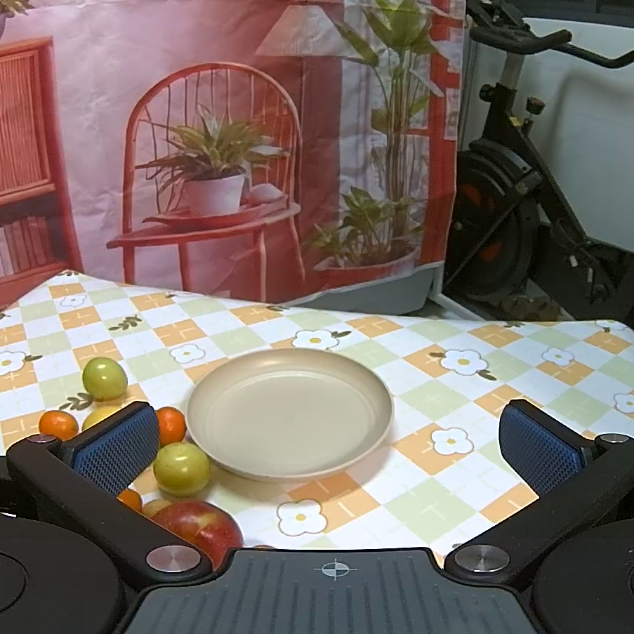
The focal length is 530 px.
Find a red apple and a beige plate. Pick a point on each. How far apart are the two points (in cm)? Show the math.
Red apple: pixel (203, 524), depth: about 31.6 cm
Beige plate: pixel (273, 413), depth: about 50.3 cm
Gap in the image plane: about 4.3 cm
Depth gap = 50.3 - 31.6 = 18.7 cm
Total distance = sqrt(gap in the image plane^2 + depth gap^2) = sqrt(4.3^2 + 18.7^2) = 19.2 cm
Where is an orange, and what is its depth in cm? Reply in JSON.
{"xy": [50, 420], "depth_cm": 43.6}
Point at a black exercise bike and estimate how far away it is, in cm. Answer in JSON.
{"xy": [514, 227], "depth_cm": 143.7}
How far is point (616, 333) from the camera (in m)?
0.652
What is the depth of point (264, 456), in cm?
45.1
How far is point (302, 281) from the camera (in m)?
1.339
